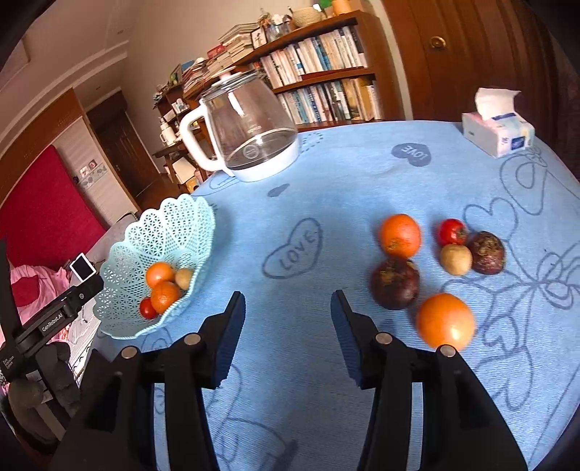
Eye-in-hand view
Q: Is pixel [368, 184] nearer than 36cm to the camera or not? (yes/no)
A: yes
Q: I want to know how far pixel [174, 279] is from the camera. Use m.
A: Its depth is about 0.247m.
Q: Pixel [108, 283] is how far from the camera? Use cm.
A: Approximately 24.3cm.
